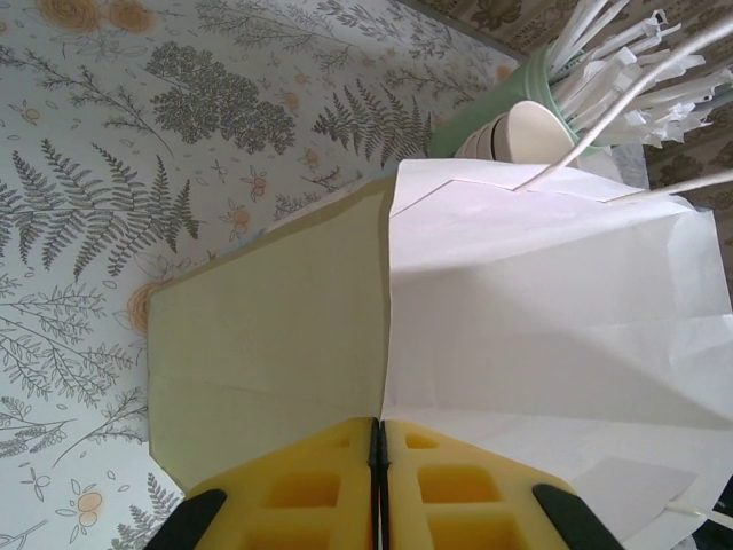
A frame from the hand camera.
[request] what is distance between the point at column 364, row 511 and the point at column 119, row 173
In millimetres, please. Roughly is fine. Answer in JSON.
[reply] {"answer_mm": 347}
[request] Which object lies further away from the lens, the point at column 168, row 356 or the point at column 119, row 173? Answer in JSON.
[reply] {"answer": "point at column 119, row 173"}
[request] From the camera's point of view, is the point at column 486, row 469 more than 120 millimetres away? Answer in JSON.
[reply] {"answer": false}
